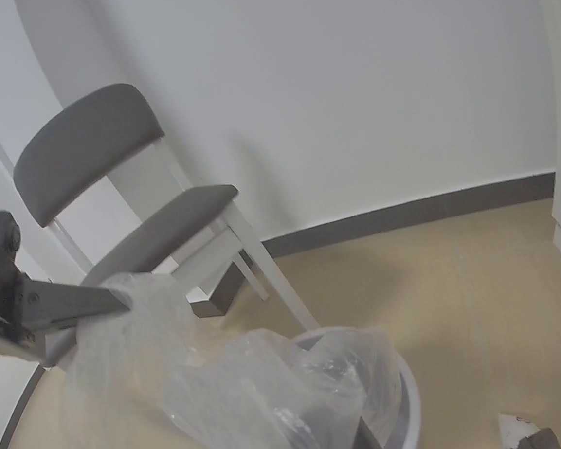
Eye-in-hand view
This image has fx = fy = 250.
Operator: Need depth of the surface at [387, 104] from the camera.
A) 617 mm
B) 388 mm
Robot: A)
Operator: Need depth of the surface at [299, 154] from the camera.
A) 786 mm
B) 1680 mm
Robot: A)
Operator: Need depth of the surface at [242, 302] from the camera.
A) 909 mm
B) 427 mm
Robot: A)
Operator: Need depth of the surface at [492, 245] from the camera.
A) 284 mm
B) 528 mm
Robot: B)
Operator: Need depth of the surface at [375, 174] from the camera.
A) 159 mm
B) 342 mm
C) 735 mm
D) 74 mm
Robot: C)
Operator: Need depth of the surface at [452, 218] from the camera.
A) 700 mm
B) 1459 mm
C) 3040 mm
D) 336 mm
Robot: A)
Operator: Based on this photo, what's the distance between the surface at [375, 174] and the surface at [492, 245]?
A) 3048 mm
B) 782 mm
C) 1544 mm
D) 396 mm
Robot: D)
